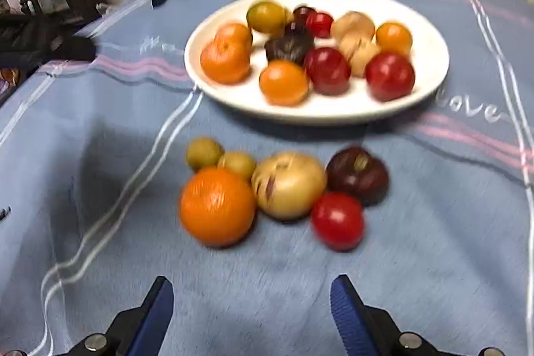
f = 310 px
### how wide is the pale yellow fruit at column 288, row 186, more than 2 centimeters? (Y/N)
Y

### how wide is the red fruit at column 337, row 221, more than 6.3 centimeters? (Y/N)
N

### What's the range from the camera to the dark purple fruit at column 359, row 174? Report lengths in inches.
7.0 inches

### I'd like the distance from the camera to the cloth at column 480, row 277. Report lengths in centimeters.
14.2 centimeters

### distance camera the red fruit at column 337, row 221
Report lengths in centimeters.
15.9 centimeters

